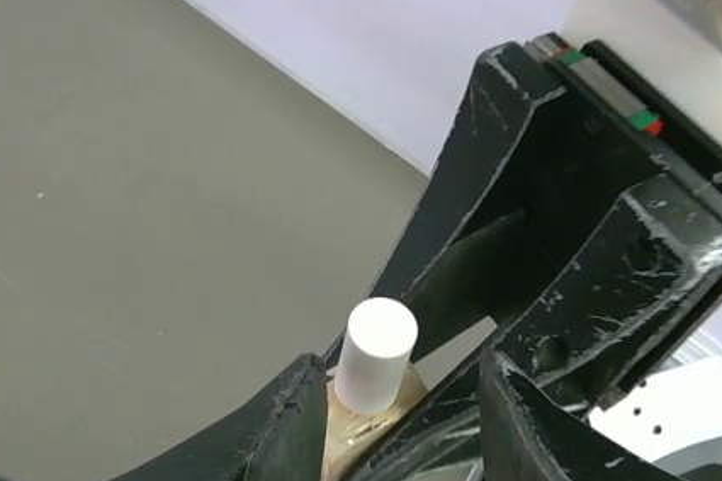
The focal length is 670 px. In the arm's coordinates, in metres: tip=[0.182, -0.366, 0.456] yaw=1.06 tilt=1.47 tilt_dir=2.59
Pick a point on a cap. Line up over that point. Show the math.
Cap: pixel (377, 354)
Spot straight below the gripper: (397, 370)
Error right in the image ≈ -0.007 m
Error up in the image ≈ 0.000 m
Image right, in the arm's axes = (cos(yaw), sin(yaw)) = (cos(1.06), sin(1.06)) = (0.489, 0.872)
Image up, in the arm's axes = (-sin(yaw), cos(yaw)) = (-0.872, 0.489)
Move = error right · image right + error up · image up = -0.007 · (0.489, 0.872) + 0.000 · (-0.872, 0.489) = (-0.003, -0.006) m
New position = tip + move = (0.182, -0.366) + (-0.003, -0.006) = (0.179, -0.372) m
Length of the move = √((-0.003)² + (-0.006)²) = 0.007 m
Lined up before the move (within 0.02 m)? 0.007 < 0.02, so yes
